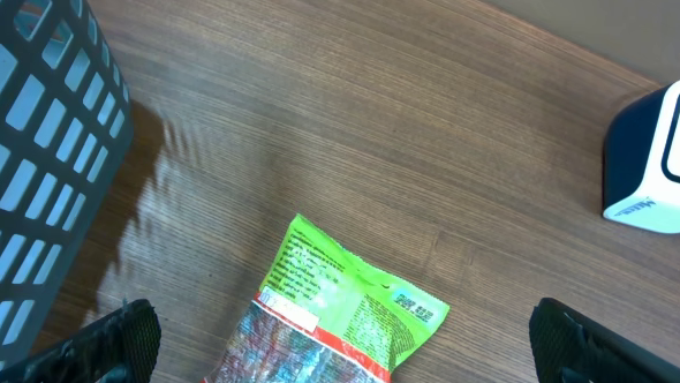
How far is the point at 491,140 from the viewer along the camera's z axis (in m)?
0.38

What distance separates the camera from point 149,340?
9.3cm

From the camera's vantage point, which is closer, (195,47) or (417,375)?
(417,375)

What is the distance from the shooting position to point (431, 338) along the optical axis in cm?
31.3

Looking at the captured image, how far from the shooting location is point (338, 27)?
0.40 meters

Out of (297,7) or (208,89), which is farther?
(297,7)

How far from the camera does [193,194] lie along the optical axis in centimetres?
32.3

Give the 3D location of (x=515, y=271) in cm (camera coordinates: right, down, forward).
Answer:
(16.2, 7.4, 34.1)

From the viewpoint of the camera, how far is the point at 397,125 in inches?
14.58

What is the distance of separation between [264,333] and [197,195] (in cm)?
13.1

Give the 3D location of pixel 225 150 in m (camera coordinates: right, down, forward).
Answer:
(-0.103, -0.037, 0.339)

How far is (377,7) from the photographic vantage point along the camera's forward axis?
1.351 ft

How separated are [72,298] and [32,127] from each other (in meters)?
0.16

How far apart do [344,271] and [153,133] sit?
0.688 ft

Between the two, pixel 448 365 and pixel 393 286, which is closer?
pixel 393 286

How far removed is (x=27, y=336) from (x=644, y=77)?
2.115 feet

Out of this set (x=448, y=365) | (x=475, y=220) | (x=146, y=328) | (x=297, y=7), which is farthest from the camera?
(x=297, y=7)

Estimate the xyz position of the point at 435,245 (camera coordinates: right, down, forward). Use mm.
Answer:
(86, 49, 338)

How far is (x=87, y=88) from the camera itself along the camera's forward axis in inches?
8.96

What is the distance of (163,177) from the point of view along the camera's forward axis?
324mm

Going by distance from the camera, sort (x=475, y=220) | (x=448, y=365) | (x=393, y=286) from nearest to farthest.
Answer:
(x=393, y=286) → (x=448, y=365) → (x=475, y=220)

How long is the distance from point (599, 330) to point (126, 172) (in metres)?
0.34

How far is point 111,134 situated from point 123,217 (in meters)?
0.07
